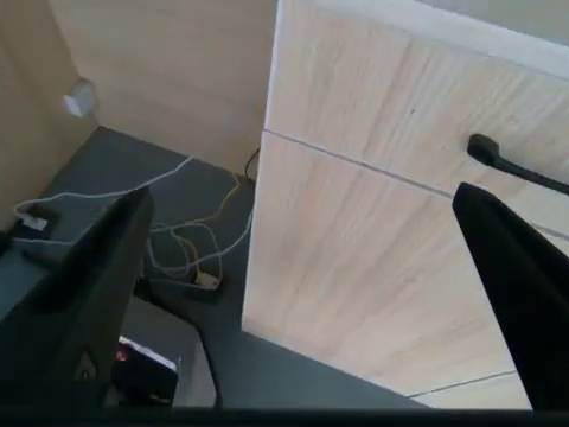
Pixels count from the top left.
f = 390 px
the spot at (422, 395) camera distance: 980 mm
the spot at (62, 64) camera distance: 1098 mm
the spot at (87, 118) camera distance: 1269 mm
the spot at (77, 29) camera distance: 967 mm
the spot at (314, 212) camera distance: 476 mm
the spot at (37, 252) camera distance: 1112 mm
